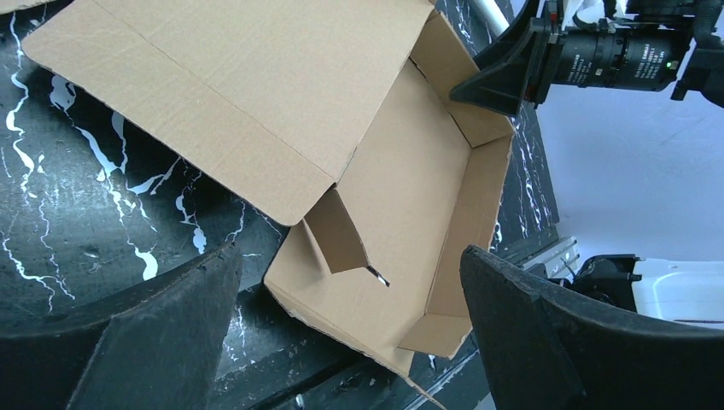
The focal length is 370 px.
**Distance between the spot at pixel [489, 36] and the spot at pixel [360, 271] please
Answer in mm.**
506

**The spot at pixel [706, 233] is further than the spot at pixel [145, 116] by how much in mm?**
410

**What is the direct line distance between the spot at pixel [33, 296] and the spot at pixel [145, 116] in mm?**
105

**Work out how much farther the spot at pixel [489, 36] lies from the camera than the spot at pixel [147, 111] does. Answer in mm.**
432

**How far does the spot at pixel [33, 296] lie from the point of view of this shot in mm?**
180

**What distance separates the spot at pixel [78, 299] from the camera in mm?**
192

